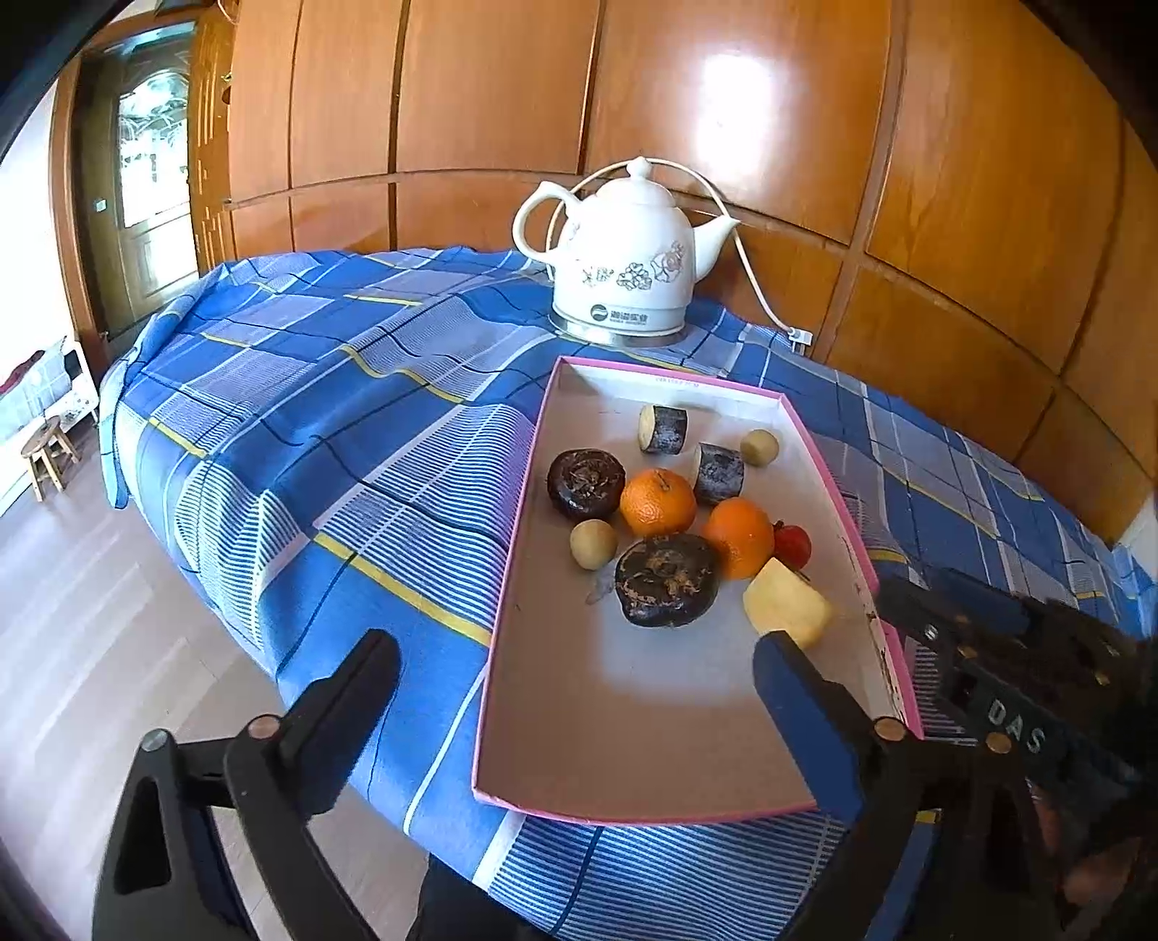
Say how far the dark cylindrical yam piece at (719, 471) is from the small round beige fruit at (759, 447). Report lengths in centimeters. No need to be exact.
7

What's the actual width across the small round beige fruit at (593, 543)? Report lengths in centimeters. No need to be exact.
2

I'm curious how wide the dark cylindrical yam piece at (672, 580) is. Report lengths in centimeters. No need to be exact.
5

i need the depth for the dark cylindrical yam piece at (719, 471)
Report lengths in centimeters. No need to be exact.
24

